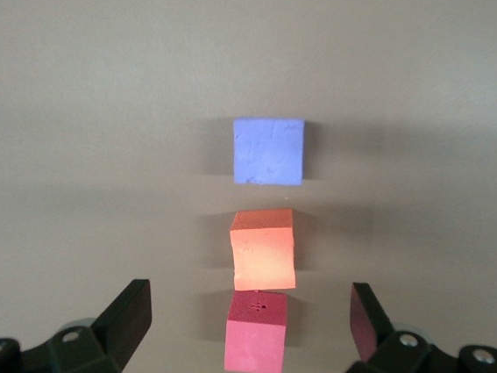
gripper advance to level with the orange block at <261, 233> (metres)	0.158
